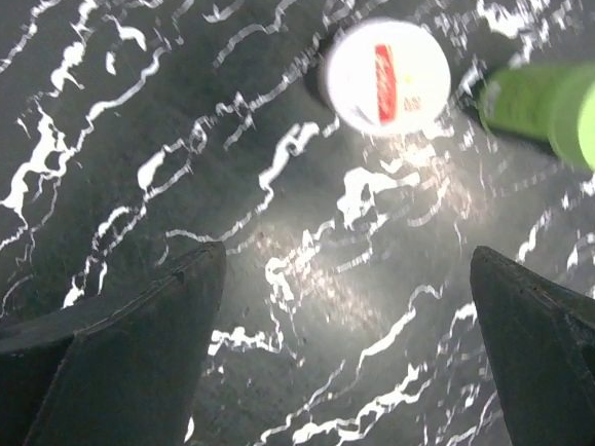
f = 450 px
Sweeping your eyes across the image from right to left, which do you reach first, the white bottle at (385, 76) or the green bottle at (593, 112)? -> The green bottle
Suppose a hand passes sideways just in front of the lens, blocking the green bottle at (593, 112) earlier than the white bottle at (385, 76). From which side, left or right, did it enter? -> Right
